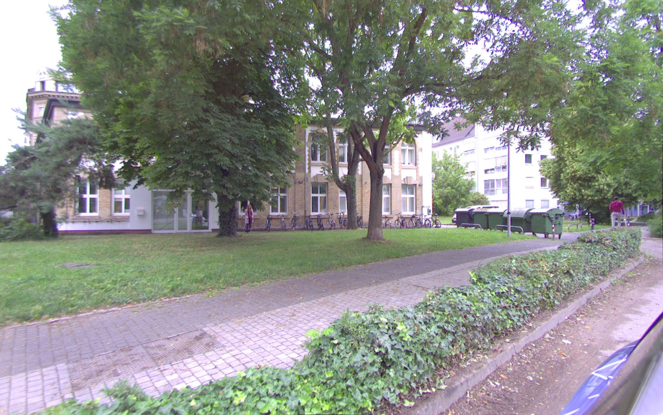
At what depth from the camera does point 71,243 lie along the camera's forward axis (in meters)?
13.6

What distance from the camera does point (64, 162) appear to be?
14118 mm

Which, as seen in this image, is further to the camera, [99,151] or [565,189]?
[565,189]

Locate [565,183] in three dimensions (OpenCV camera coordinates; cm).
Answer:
(2284, -189, 3279)

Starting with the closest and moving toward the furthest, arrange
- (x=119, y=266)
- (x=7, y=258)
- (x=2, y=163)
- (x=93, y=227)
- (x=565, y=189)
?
(x=119, y=266), (x=7, y=258), (x=2, y=163), (x=93, y=227), (x=565, y=189)

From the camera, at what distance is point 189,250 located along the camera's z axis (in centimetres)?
1050

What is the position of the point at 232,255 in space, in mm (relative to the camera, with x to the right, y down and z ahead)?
(-2542, 1346, 9186)

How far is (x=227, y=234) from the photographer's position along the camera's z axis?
51.5 feet

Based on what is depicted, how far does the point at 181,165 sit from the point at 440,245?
819 centimetres

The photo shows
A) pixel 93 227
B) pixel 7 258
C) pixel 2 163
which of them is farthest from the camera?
pixel 93 227

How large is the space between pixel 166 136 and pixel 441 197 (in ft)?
120

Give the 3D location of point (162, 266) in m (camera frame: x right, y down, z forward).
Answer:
(-3.52, 1.28, 7.32)

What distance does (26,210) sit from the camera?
14.1m

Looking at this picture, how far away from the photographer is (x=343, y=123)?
452cm

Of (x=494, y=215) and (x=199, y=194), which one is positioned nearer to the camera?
(x=199, y=194)

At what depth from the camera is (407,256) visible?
9388 millimetres

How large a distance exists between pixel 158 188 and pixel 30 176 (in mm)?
9386

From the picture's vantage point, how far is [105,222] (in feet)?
64.2

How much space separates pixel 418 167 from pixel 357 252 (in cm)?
1861

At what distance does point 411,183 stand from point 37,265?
2291cm

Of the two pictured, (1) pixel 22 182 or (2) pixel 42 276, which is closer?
(2) pixel 42 276

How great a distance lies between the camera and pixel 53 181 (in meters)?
14.3

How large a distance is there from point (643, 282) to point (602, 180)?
28177mm
